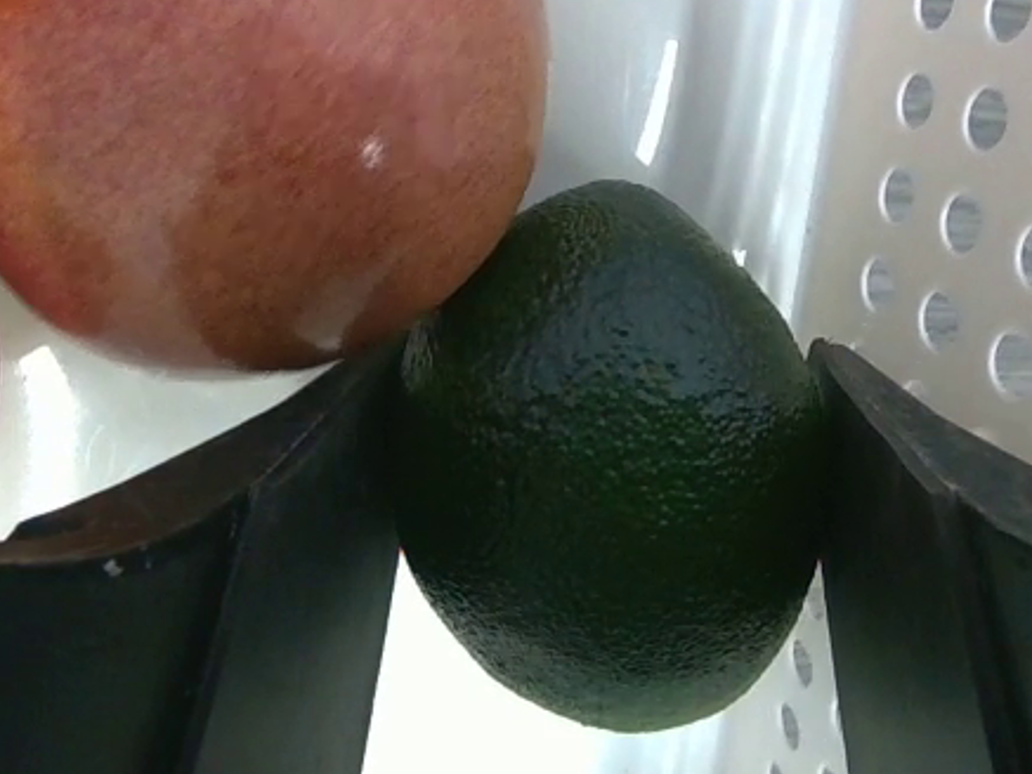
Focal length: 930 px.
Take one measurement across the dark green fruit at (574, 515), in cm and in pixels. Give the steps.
Physical size ≈ 5.9 cm
Opposite edges: (458, 641), (772, 304)
Apparent size = √((772 − 458)² + (641 − 304)²) = 461 px
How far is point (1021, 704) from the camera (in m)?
0.067
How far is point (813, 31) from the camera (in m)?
0.153
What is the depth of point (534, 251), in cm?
11.6
